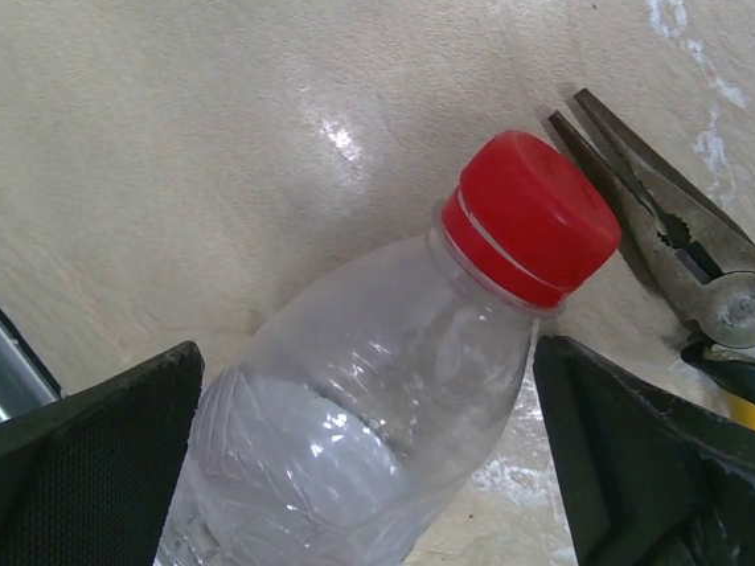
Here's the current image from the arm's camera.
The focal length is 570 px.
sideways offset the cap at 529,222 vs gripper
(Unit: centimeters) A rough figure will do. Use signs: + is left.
-3
